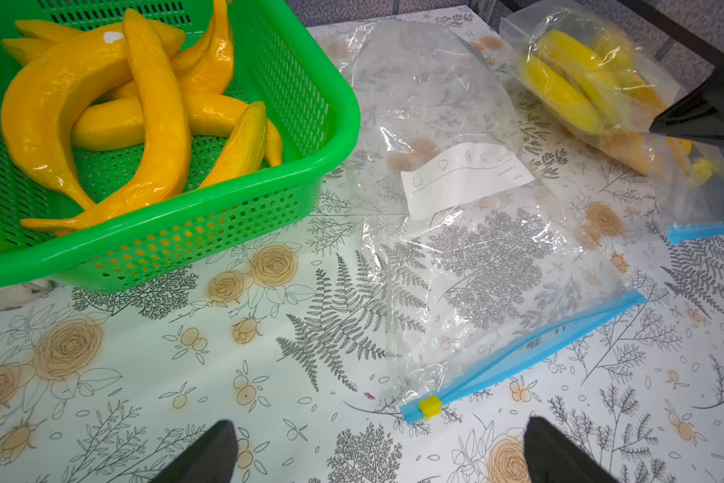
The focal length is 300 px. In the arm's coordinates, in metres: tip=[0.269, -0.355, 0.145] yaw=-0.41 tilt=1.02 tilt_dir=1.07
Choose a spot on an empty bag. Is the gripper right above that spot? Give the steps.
Empty bag: at (475, 276)
Spot straight below the gripper: (347, 444)
Gap right in the picture ≈ 0.115 m
Gap up in the picture ≈ 0.132 m
Picture right, in the arm's axes = (cos(yaw), sin(yaw)) = (cos(-0.41), sin(-0.41)) = (0.917, -0.399)
Picture up, in the arm's axes = (-sin(yaw), cos(yaw)) = (0.399, 0.917)
Move = gap right × picture right + gap up × picture up = 0.115 × (0.917, -0.399) + 0.132 × (0.399, 0.917) = (0.158, 0.075) m
New position = tip + move = (0.269, -0.355) + (0.158, 0.075) = (0.427, -0.280) m
Distance to move = √(0.158² + 0.075²) = 0.175 m
Lined up (within 0.02 m)? 0.175 ≥ 0.02, so no
